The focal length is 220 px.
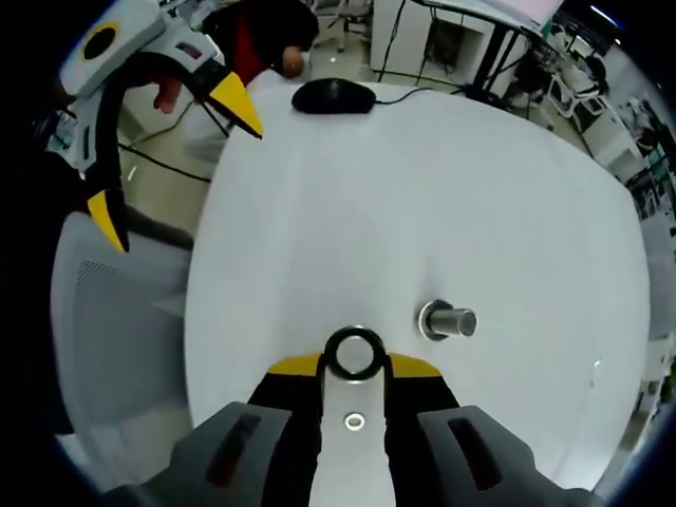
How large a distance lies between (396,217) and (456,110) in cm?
21.9

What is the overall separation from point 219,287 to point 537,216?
1.265ft

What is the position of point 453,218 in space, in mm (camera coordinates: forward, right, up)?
(210, 111, 42)

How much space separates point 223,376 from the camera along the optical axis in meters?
0.178

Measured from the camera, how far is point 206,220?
219 mm

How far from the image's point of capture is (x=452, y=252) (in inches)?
7.91

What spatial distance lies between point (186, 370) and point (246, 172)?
0.781 ft

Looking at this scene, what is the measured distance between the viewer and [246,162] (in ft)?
0.774

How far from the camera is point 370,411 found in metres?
0.168

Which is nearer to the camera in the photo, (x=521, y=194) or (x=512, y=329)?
(x=512, y=329)

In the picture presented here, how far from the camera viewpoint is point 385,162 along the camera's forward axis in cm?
22.7

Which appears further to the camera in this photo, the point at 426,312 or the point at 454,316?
the point at 426,312

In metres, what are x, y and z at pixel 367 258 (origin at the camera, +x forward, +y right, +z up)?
(0.202, 0.019, 0.000)

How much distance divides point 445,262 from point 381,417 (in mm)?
158

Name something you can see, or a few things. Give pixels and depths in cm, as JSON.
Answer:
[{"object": "bolt", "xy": [447, 318], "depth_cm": 13.9}, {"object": "large dark washer", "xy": [354, 352], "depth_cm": 18.3}, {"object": "black mouse", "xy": [332, 97], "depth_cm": 22.9}]

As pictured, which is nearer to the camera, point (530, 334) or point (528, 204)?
point (530, 334)

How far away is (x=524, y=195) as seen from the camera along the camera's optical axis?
0.707ft

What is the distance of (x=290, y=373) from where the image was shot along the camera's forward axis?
81 mm
